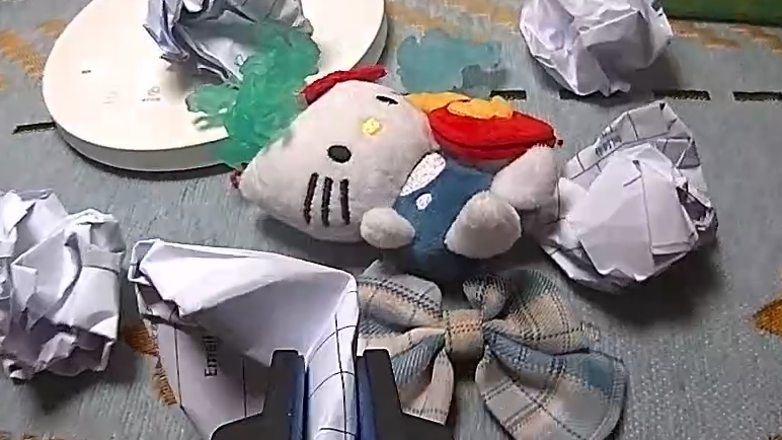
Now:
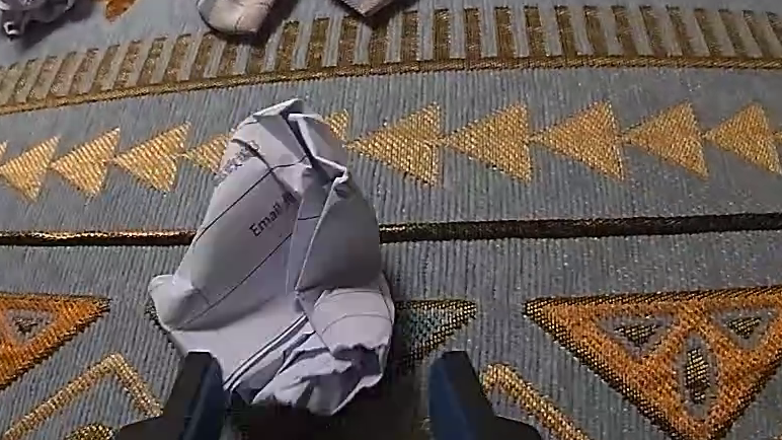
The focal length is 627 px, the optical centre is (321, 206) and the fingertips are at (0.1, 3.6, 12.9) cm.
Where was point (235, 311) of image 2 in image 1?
out of view
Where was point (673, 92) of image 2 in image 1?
out of view
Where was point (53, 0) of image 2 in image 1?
[78, 352]
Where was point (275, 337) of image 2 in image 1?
out of view
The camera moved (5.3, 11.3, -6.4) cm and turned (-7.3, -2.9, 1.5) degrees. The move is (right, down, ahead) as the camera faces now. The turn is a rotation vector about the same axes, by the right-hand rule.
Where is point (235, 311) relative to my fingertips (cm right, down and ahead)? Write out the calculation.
Match in image 1: out of view, so can't triangulate
Estimated depth ≈ 13.2 cm
Right of the camera = (x − centre x) × depth ÷ focal length = (235 − 321) × 13.2 ÷ 627 = -1.8 cm
Down from the camera = (y − centre y) × depth ÷ focal length = (311 − 206) × 13.2 ÷ 627 = 2.2 cm
Offset = (right, down, depth) − fingertips = (-1.8, 2.2, 13.2) − (0.1, 3.6, 12.9) = (-1.9, -1.4, 0.3) cm
Would the fingertips close on that exact spot? maybe
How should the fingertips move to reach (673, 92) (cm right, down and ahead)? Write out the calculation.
Match in image 1: out of view, so can't triangulate
Estimated depth ≈ 16.9 cm
Right of the camera ≈ 10.9 cm
Down from the camera ≈ -3.5 cm
Offset = (right, down, depth) − fingertips = (10.9, -3.5, 16.9) − (0.1, 3.6, 12.9) = (10.8, -7.1, 4.0) cm
Would the fingertips close on that exact spot? no
